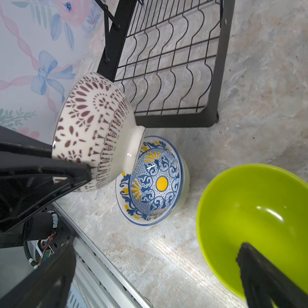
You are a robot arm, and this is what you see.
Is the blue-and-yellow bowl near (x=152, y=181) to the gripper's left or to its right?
Left

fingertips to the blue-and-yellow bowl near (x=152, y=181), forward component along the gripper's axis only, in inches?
Approximately 7.3 inches

